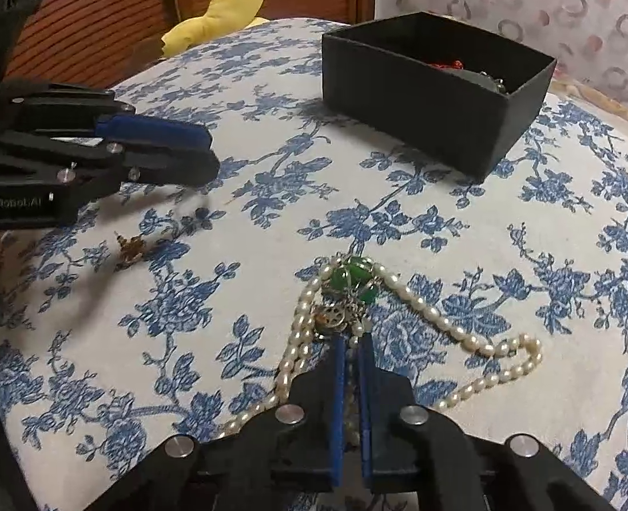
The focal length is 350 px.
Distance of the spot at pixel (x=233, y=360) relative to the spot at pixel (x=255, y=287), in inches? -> 1.3 inches
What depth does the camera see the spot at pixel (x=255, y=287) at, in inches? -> 6.0 inches
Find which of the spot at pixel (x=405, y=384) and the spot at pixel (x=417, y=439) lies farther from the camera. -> The spot at pixel (x=405, y=384)
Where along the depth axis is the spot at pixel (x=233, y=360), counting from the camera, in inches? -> 5.2 inches
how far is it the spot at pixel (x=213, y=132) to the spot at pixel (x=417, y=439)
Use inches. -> 9.0 inches
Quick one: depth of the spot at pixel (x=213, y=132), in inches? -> 9.2 inches
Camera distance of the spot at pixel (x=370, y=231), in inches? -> 6.6 inches
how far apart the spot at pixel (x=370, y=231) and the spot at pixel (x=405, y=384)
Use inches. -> 3.5 inches
